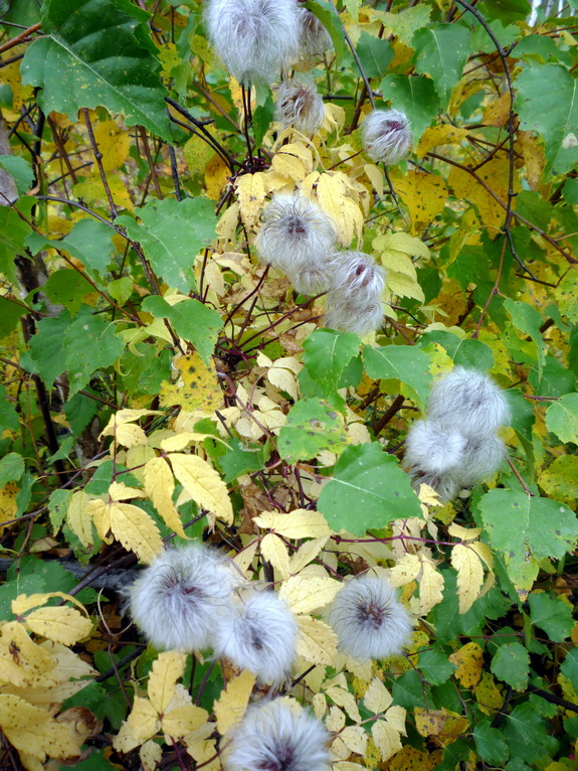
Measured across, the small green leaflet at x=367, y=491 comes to 1.6 in.
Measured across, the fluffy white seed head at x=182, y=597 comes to 2.1 in.
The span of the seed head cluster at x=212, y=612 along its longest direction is 3.1 in.
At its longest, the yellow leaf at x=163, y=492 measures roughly 1.5 in.
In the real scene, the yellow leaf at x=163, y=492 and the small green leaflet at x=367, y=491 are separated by 3.8 in, point to point.
